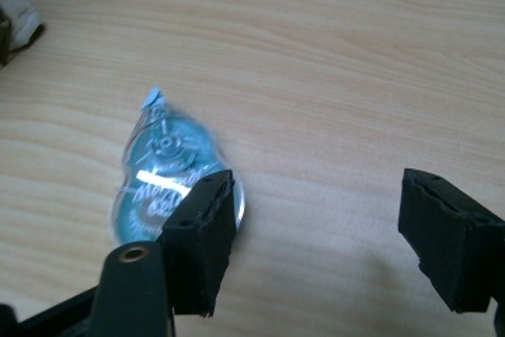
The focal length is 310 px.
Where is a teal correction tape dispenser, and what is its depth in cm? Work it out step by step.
Location: (170, 157)
Endpoints: (113, 203), (197, 122)
Size in pixels = √((197 - 113)² + (203 - 122)²) = 117 px
Actual size ≈ 4.9 cm
Depth = focal length · actual size / size in pixels = 310 · 4.9 / 117 = 13.0 cm
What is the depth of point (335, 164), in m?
0.142
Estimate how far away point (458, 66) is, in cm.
17.5
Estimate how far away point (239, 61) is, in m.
0.184
